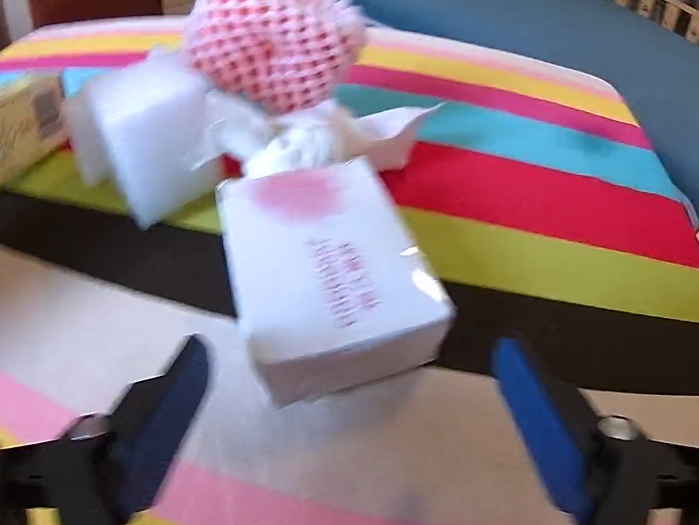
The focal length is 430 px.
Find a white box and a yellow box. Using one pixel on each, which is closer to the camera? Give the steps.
White box: at (336, 280), depth ≈ 13.6 cm
Yellow box: at (10, 134), depth ≈ 19.7 cm
Comparison: 13.6 < 19.7
Answer: white box
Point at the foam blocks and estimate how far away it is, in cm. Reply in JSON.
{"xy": [142, 134], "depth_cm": 16.8}
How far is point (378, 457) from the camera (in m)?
0.133
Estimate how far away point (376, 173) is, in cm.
23.5
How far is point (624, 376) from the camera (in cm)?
15.4
